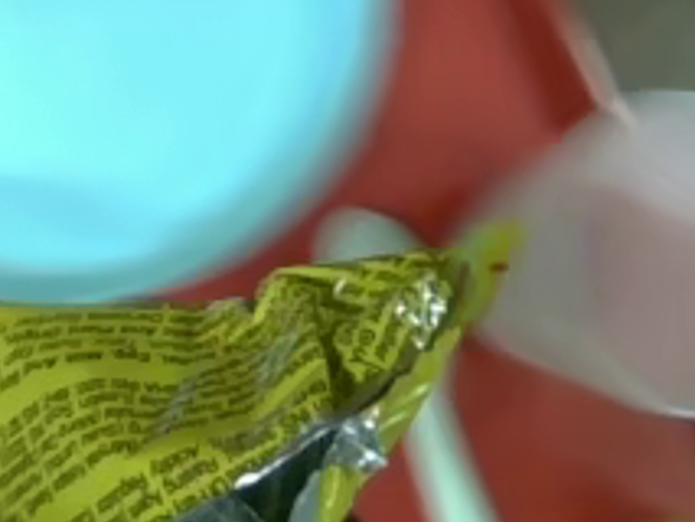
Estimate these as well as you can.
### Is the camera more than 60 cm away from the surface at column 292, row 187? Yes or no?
No

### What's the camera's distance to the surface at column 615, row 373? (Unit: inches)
Approx. 9.9 in

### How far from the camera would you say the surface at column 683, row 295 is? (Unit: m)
Approx. 0.261 m

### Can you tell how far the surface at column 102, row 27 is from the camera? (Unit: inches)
Approx. 11.7 in

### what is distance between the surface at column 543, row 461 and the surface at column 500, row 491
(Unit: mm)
Approx. 16 mm

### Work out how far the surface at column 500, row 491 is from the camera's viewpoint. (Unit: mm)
Approx. 326 mm

